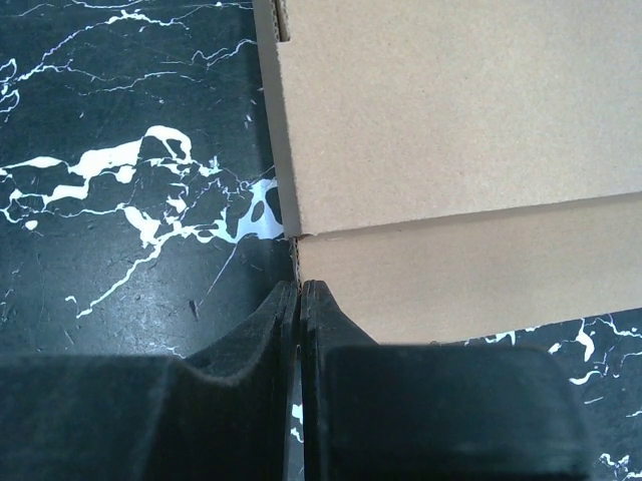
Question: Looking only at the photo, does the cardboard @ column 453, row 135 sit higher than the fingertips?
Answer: Yes.

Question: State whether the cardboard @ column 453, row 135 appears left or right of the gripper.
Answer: Right.

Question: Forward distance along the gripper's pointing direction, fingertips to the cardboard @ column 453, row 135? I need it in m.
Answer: 0.027 m.

